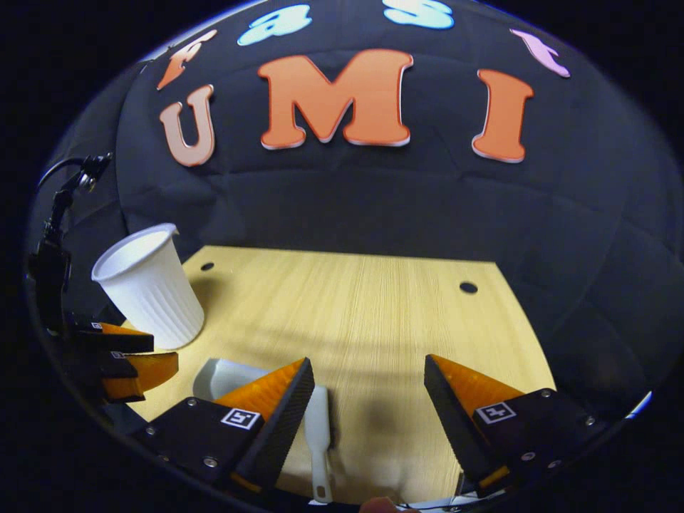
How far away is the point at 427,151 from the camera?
47.0 cm

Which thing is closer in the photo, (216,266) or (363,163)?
(363,163)

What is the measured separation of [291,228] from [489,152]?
615mm

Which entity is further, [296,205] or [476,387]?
[296,205]

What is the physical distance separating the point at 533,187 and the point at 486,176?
154 millimetres

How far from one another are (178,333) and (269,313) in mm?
239

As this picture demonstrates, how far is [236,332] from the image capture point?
0.465 meters

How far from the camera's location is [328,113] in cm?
44.3

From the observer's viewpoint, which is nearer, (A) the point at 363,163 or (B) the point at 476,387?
(B) the point at 476,387

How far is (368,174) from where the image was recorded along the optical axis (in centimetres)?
54.4

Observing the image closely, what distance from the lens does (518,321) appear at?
41.3cm

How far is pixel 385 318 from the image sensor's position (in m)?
0.489

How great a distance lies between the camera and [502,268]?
64.2 cm

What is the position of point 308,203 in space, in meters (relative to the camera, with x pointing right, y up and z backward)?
(-0.098, 0.172, -0.635)

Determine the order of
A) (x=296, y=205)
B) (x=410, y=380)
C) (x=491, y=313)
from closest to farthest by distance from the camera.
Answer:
(x=410, y=380) < (x=491, y=313) < (x=296, y=205)

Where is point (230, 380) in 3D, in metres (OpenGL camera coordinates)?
(-0.213, -0.255, -0.329)

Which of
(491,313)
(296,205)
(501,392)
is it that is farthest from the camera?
(296,205)

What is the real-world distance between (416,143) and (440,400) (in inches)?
21.80

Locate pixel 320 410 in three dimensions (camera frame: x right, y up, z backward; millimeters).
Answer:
(-38, -267, -278)

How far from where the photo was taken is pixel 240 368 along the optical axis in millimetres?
358

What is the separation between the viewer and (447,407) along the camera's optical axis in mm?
84

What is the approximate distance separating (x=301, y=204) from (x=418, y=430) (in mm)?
664

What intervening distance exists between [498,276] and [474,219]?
8.80 inches
